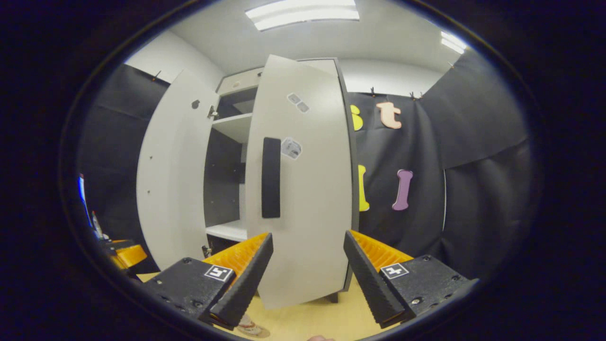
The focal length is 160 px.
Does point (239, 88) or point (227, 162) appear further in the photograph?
point (227, 162)

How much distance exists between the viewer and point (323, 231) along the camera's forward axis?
339 millimetres

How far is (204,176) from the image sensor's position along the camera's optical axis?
463 millimetres

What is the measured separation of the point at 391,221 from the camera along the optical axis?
0.790 m

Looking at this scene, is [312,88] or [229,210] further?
[229,210]

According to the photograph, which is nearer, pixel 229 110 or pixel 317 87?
pixel 317 87

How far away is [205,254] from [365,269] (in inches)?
23.07

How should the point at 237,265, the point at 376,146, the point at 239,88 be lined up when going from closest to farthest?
the point at 237,265, the point at 239,88, the point at 376,146

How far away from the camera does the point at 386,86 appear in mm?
1002

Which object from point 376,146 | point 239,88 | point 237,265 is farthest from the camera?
point 376,146

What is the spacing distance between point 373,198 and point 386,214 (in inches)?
5.82

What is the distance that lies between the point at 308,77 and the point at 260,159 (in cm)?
33.0

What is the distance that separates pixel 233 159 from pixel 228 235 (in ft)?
1.291

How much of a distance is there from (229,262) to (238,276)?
2.0 centimetres

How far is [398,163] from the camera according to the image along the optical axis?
0.814 meters

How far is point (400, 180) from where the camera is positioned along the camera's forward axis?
2.629 ft

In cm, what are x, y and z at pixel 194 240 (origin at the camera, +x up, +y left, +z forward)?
(-25.8, 37.5, 36.9)

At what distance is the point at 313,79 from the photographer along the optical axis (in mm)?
387

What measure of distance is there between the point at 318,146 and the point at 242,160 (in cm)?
51.2

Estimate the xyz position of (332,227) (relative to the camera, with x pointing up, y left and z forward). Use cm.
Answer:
(-14.8, -6.8, 34.6)

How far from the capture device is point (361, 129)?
0.903m

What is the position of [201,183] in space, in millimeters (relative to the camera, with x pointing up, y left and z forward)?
(-35, 362, 445)

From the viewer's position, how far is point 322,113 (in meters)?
0.381
